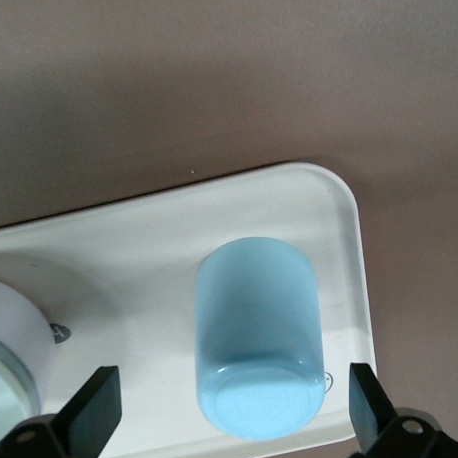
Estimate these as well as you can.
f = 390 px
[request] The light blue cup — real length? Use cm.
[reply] 10.3
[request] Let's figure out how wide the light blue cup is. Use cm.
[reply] 5.8
